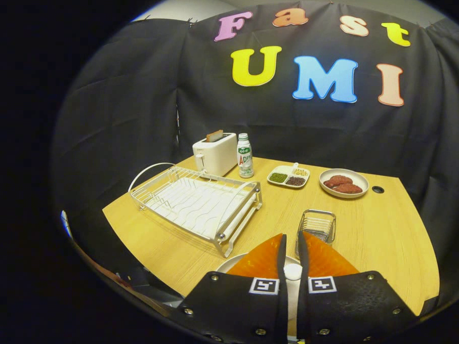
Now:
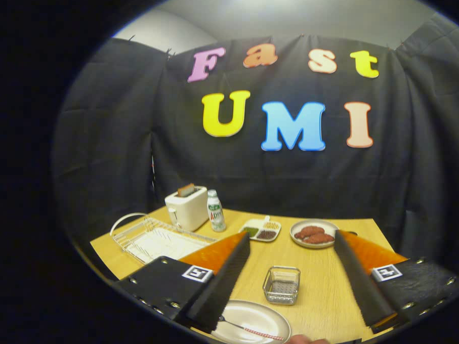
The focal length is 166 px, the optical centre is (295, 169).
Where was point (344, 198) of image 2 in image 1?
[372, 154]
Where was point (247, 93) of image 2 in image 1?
[278, 48]
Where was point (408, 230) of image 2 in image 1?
[430, 197]
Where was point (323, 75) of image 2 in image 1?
[355, 37]
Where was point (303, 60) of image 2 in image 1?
[335, 23]
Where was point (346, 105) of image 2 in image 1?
[378, 65]
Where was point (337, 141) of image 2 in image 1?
[369, 97]
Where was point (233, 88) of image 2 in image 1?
[263, 44]
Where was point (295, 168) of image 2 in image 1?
[325, 118]
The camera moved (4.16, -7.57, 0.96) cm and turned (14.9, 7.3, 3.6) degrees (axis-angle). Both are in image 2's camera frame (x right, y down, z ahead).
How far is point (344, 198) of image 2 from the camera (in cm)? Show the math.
In image 1: (372, 154)
Lens distortion: too large to triangulate
Depth ≈ 92.1 cm
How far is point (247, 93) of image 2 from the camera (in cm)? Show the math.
In image 1: (278, 48)
Lens distortion: too large to triangulate
Depth ≈ 82.2 cm
